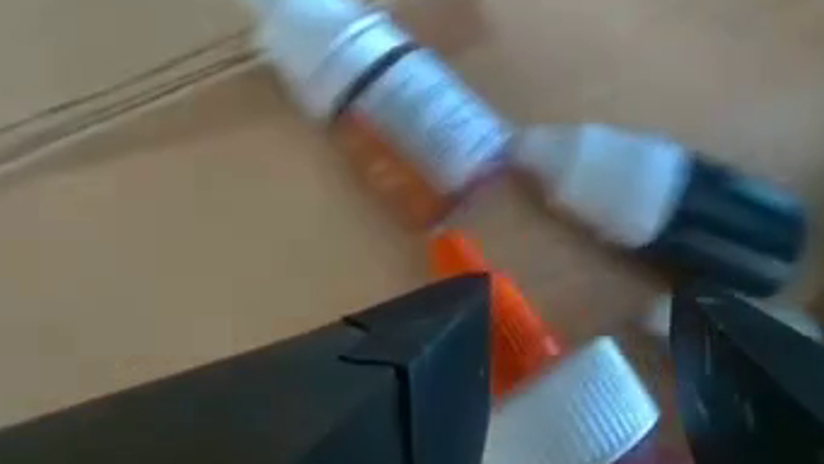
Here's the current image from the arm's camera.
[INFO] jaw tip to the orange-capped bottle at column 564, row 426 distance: 0.016 metres
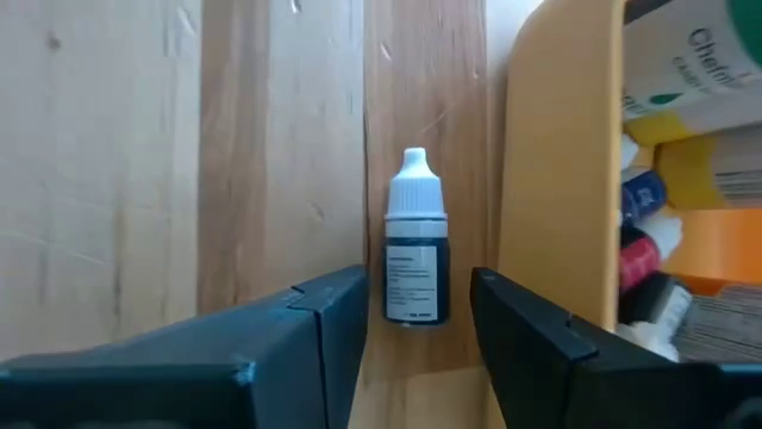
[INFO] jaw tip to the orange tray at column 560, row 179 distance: 0.044 metres
